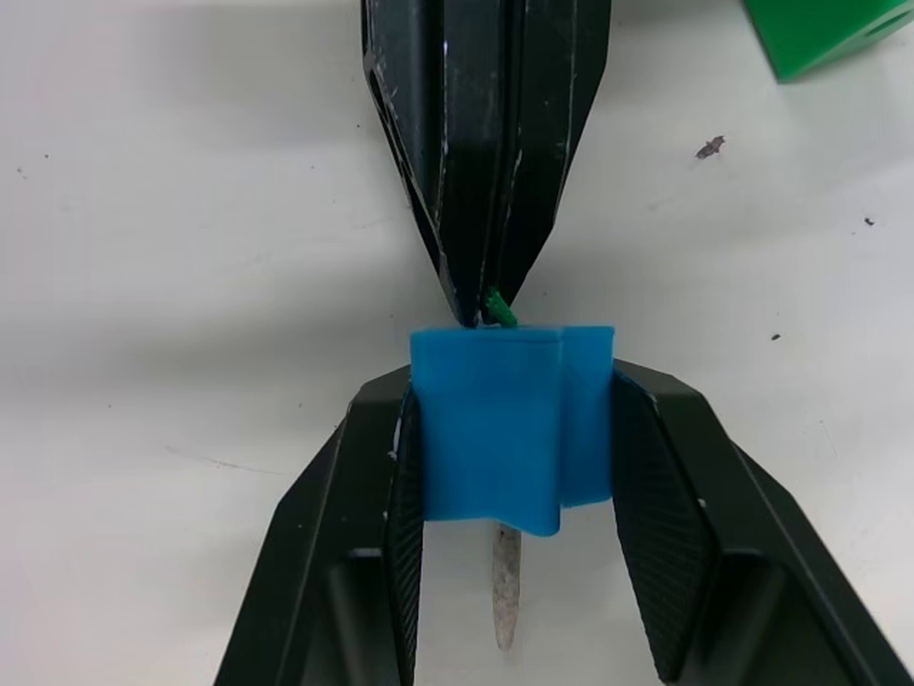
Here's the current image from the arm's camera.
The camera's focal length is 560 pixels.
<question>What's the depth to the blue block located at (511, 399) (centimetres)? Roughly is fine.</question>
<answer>8 centimetres</answer>
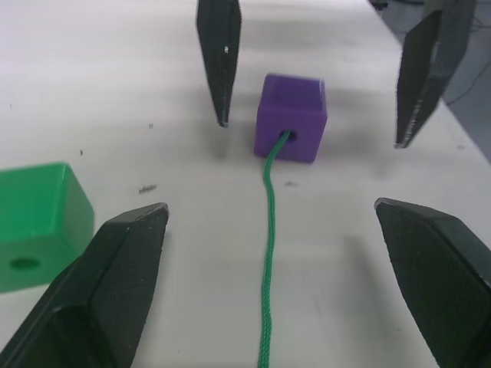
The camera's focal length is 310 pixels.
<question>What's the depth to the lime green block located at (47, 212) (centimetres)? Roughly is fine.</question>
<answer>9 centimetres</answer>
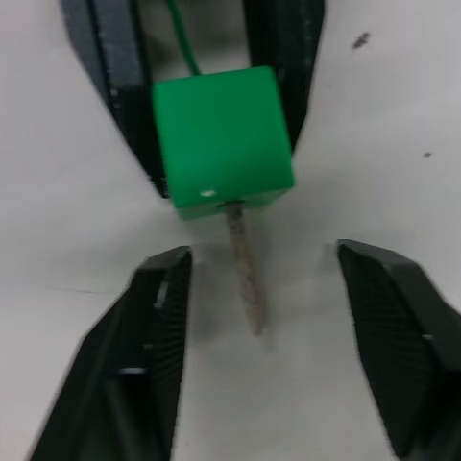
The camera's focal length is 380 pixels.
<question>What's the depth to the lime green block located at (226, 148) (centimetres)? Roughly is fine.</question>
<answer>8 centimetres</answer>
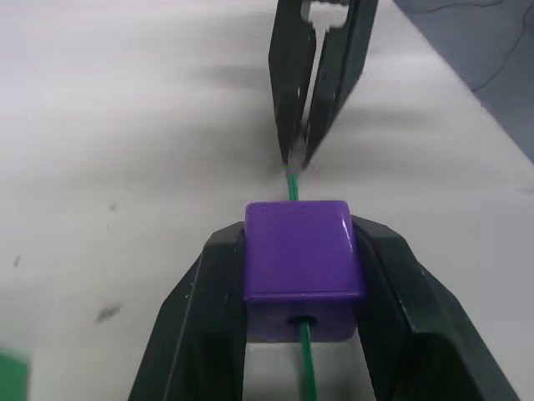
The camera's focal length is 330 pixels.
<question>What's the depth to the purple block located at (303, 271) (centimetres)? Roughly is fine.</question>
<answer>8 centimetres</answer>
